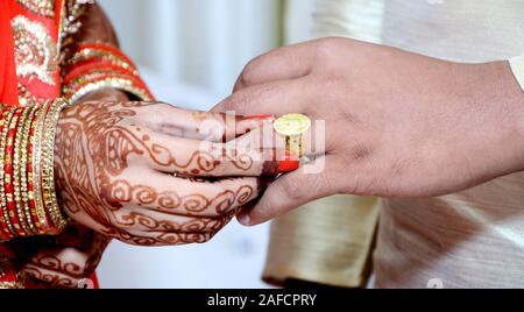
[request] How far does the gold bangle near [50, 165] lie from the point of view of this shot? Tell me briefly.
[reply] 60.2 cm, roughly.
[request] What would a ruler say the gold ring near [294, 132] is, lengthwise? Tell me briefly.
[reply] I make the gold ring near [294, 132] about 2.4 cm.
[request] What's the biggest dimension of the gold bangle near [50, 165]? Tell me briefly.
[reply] close to 7.0 cm
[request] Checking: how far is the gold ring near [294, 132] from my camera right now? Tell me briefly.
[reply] Roughly 59.5 cm from the viewpoint.
